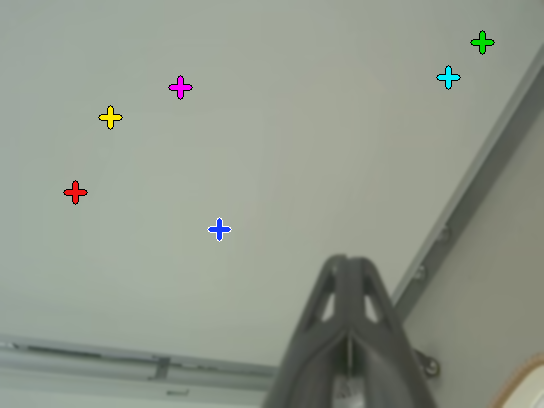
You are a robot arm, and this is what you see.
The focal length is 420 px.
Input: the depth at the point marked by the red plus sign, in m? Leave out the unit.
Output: 0.635
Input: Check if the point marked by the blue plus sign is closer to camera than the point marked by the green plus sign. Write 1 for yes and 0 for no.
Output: 0
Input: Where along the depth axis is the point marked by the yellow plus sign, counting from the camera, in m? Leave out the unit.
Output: 0.584
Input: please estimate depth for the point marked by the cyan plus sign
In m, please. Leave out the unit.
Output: 0.576
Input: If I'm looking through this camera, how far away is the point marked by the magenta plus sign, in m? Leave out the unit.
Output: 0.575
